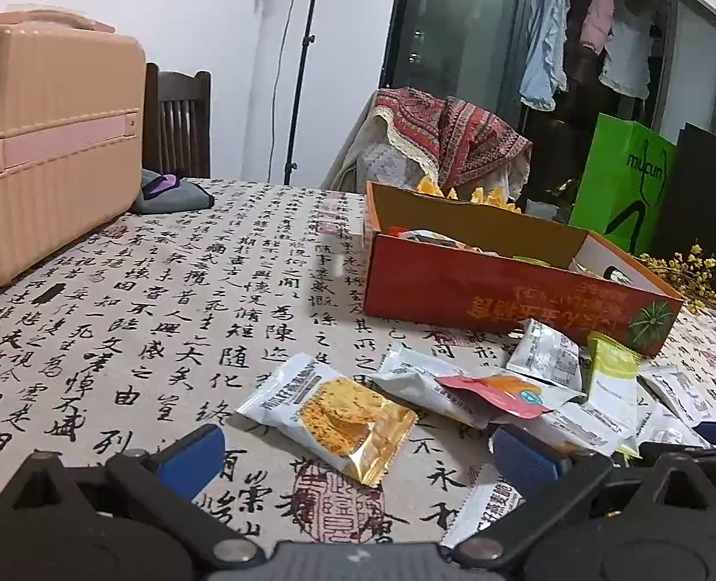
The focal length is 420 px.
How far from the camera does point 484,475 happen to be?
0.202 metres

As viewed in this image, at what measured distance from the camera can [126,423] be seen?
194mm

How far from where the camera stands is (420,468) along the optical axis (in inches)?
8.03

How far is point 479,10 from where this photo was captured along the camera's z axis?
5.850 feet

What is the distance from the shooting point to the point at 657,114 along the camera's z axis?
1.971m

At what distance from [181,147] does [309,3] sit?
1032 millimetres

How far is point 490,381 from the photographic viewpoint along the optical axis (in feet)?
0.798

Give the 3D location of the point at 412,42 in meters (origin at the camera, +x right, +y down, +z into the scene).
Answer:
(0.269, -1.249, 1.840)

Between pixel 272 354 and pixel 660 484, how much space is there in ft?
0.798

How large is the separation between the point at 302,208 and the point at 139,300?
1.164ft

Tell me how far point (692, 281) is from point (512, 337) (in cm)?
51.6

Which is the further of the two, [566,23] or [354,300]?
[566,23]

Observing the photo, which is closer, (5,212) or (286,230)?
(5,212)

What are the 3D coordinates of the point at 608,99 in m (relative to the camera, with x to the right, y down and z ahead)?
(2.114, -1.678, 2.870)

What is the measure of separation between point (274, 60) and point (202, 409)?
5.911 feet

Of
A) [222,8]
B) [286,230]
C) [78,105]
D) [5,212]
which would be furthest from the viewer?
[222,8]

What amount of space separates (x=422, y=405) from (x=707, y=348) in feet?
1.533

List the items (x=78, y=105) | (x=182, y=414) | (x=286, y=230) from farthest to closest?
(x=286, y=230)
(x=78, y=105)
(x=182, y=414)

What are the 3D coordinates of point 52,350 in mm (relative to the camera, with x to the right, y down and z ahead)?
(-208, 37, 230)

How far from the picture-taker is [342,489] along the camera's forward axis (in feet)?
0.605

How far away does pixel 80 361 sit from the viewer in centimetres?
22.7

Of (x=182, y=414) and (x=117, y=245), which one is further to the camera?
(x=117, y=245)

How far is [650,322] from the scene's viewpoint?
34.7 cm
